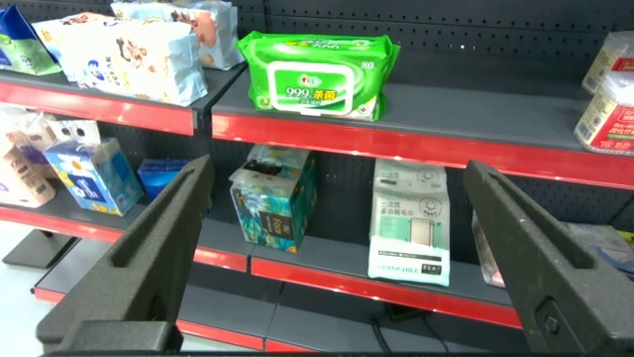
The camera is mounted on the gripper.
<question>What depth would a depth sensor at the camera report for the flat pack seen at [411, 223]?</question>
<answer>70.7 cm</answer>
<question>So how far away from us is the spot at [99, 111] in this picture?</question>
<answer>52.3 cm</answer>
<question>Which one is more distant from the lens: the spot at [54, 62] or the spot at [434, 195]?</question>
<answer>the spot at [434, 195]</answer>
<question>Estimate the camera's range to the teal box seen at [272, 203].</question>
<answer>64.3 cm</answer>
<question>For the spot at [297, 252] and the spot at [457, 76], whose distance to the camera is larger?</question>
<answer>the spot at [297, 252]</answer>
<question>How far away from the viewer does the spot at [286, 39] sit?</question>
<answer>43.1 cm</answer>
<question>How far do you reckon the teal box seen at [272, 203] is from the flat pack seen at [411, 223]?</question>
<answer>30.1 cm</answer>
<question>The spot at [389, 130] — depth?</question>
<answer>44.8 cm</answer>
